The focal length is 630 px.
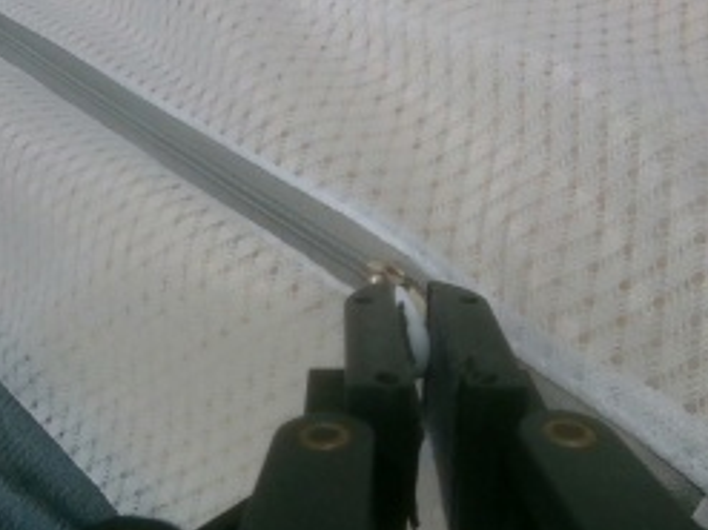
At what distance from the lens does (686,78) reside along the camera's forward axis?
0.534 ft

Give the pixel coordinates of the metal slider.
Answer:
(379, 276)

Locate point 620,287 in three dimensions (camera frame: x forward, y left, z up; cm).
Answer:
(13.8, -5.9, -0.5)

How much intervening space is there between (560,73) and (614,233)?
5.1 cm

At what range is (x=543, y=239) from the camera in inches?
6.00

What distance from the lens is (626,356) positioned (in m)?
0.13

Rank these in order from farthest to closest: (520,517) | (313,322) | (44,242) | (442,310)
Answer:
(44,242), (313,322), (442,310), (520,517)

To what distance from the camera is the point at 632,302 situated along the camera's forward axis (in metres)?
0.14

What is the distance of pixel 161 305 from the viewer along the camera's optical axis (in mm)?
177

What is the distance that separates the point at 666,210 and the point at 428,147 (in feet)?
0.21

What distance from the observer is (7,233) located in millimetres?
199

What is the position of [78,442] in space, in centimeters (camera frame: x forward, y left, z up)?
(17.9, 8.0, -5.2)

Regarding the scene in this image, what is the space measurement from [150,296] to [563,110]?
4.88 inches

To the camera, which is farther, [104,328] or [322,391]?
[104,328]

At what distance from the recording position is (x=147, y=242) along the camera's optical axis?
0.593 ft

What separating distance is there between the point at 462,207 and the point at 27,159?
5.57 inches

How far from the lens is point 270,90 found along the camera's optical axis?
0.645 feet

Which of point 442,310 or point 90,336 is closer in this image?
point 442,310

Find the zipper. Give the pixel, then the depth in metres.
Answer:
(147, 133), 0.202 metres
